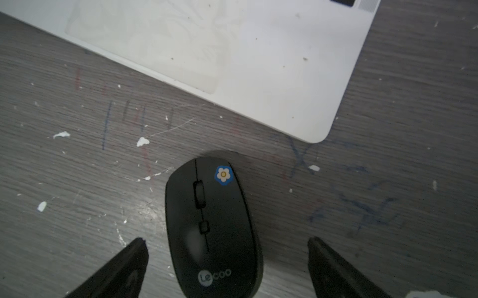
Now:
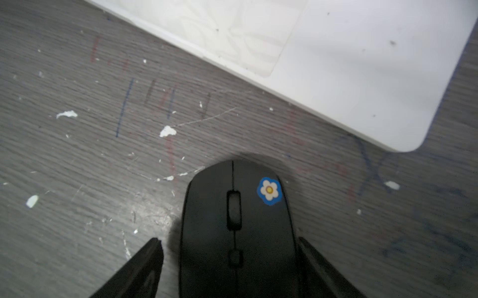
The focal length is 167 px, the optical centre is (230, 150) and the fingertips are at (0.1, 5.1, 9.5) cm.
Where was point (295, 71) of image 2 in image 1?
[234, 87]
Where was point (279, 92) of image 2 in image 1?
[222, 105]
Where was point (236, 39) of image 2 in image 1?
[187, 65]
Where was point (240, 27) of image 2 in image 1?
[189, 56]
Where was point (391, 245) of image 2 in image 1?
[315, 213]
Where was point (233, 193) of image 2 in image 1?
[198, 183]
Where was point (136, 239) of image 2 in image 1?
[126, 227]
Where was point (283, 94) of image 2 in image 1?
[225, 106]
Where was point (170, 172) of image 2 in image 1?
[147, 173]
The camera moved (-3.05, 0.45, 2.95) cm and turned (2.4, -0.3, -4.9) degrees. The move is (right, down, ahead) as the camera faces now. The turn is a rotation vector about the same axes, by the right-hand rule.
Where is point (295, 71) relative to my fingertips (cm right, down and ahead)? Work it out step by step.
Match in image 1: (234, 87)
Lens distortion: small
Without the rotation = (234, 87) rotated by (-2.4, 0.3, 4.9) degrees = (240, 95)
Shift in x = 240 - 295 = -55 px
Pixels from centre = 240 - 230 = 10 px
Depth = (focal length * move right - pixels from centre * move ahead) / shift = (167 * (-3.05) - 10 * 2.95) / (-55) = (-509.35 - 29.5) / (-55) = -538.85 / (-55) = 9.8 cm
Right of the camera: about 3.9 cm
Down from the camera: about -4.3 cm
Offset = (right, down, depth) - fingertips = (3.9, -4.3, 9.8) - (0.1, 5.1, 9.5) = (3.8, -9.4, 0.3) cm
Would closing now pinch that exact spot? no
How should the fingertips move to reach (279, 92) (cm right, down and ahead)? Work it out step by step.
Match in image 1: (222, 105)
Lens distortion: small
Without the rotation = (222, 105) rotated by (-2.4, 0.3, 4.9) degrees = (226, 112)
Shift in x = 226 - 279 = -53 px
Pixels from centre = 226 - 230 = -4 px
Depth = (focal length * move right - pixels from centre * move ahead) / shift = (167 * (-3.05) - (-4) * 2.95) / (-53) = (-509.35 - (-11.8)) / (-53) = -497.55 / (-53) = 9.4 cm
Right of the camera: about 2.8 cm
Down from the camera: about -3.0 cm
Offset = (right, down, depth) - fingertips = (2.8, -3.0, 9.4) - (0.1, 5.1, 9.5) = (2.7, -8.1, -0.1) cm
Would closing now pinch that exact spot? no
